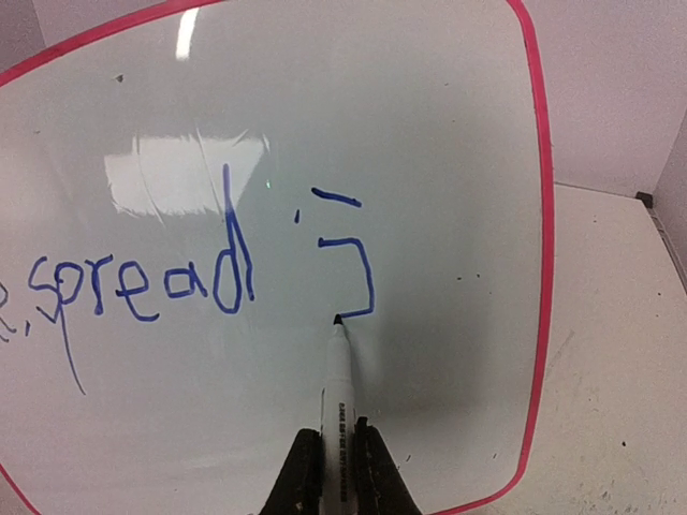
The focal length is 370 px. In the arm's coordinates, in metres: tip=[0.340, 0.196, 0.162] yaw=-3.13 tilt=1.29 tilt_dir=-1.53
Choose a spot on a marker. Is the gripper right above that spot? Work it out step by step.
Marker: pixel (339, 501)
Spot straight below the gripper: (343, 443)
Gap right in the image ≈ 0.000 m
Gap up in the image ≈ -0.019 m
Image right, in the arm's axes = (cos(yaw), sin(yaw)) = (cos(-3.13), sin(-3.13)) = (-1.000, -0.012)
Image up, in the arm's axes = (-sin(yaw), cos(yaw)) = (0.012, -1.000)
Move = gap right × image right + gap up × image up = 0.000 × (-1.000, -0.012) + (-0.019) × (0.012, -1.000) = (0.000, 0.019) m
Goal = tip + move = (0.340, 0.196) + (0.000, 0.019) = (0.340, 0.215) m
Length of the move = √(0.000² + 0.019²) = 0.019 m
Lined up (within 0.02 m)? 0.019 < 0.02, so yes
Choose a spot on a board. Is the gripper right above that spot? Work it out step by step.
Board: pixel (287, 168)
Spot straight below the gripper: (343, 443)
Gap right in the image ≈ -0.015 m
Gap up in the image ≈ 0.077 m
Image right, in the arm's axes = (cos(yaw), sin(yaw)) = (cos(-3.13), sin(-3.13)) = (-1.000, -0.012)
Image up, in the arm's axes = (-sin(yaw), cos(yaw)) = (0.012, -1.000)
Move = gap right × image right + gap up × image up = -0.015 × (-1.000, -0.012) + 0.077 × (0.012, -1.000) = (0.016, -0.077) m
Goal = tip + move = (0.340, 0.196) + (0.016, -0.077) = (0.356, 0.119) m
Length of the move = √(0.016² + (-0.077)²) = 0.079 m
Lined up (within 0.02 m)? 0.079 ≥ 0.02, so no
